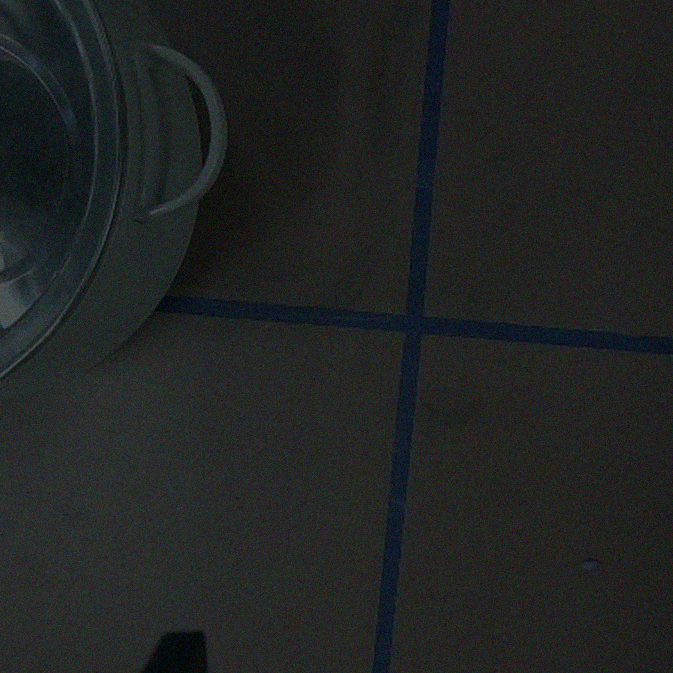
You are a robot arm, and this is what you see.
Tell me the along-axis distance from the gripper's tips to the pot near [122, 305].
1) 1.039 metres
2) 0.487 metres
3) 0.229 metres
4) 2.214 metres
3) 0.229 metres
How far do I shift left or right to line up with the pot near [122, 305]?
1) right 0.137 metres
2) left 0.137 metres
2) left 0.137 metres
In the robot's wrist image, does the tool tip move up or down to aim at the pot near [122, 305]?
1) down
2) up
2) up
